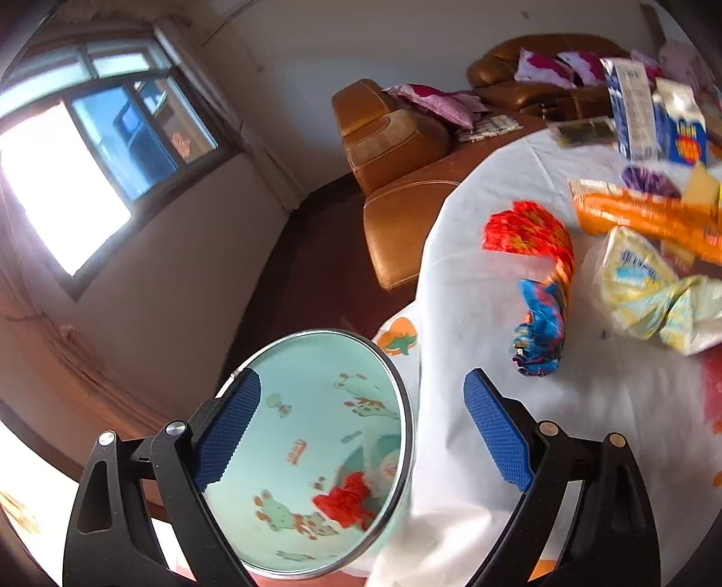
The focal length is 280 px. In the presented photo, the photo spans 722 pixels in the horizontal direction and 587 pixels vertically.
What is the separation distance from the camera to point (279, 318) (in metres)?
1.548

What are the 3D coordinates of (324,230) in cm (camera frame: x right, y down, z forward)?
(-28.8, -51.5, 211.6)

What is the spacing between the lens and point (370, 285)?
1.364 metres

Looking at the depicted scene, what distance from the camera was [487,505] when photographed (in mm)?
84

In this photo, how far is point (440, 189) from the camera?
0.802 m

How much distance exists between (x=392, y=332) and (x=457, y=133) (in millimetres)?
1144

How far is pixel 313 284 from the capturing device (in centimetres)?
162.8

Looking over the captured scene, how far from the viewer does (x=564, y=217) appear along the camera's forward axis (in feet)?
0.616

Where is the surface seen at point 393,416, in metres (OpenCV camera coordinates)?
(0.041, 0.151, 0.328)

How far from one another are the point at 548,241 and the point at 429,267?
103 millimetres

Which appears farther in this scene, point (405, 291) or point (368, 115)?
point (368, 115)

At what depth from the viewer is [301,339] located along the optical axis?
0.879 feet

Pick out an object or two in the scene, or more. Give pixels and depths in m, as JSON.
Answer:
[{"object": "bin", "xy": [317, 452], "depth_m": 0.332}]

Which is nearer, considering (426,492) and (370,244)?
(426,492)

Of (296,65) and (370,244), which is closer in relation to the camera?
(370,244)

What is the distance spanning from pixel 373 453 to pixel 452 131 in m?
1.387

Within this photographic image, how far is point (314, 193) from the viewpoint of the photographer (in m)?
2.502

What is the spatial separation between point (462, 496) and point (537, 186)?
0.282 meters
